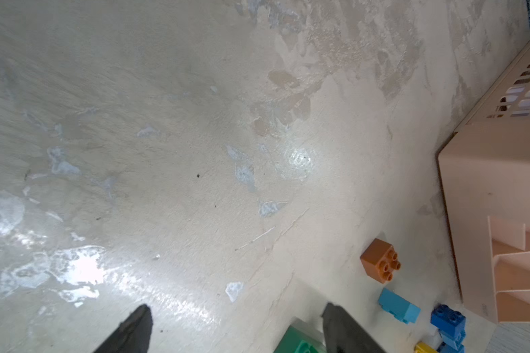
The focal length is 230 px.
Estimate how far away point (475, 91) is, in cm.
30.2
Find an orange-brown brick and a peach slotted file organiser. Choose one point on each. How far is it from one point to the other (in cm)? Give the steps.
Orange-brown brick: pixel (378, 258), depth ≈ 24.0 cm
Peach slotted file organiser: pixel (508, 171), depth ≈ 23.0 cm
Difference across the image ≈ 15.3 cm
Depth difference = 24.0 - 23.0 = 1.0 cm
Total distance = √(difference across the image² + depth difference²) = √(15.3² + 1.0²) = 15.3 cm
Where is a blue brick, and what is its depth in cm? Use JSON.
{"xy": [405, 310], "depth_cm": 26.0}
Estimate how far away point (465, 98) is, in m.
0.29
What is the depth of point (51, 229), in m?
0.12
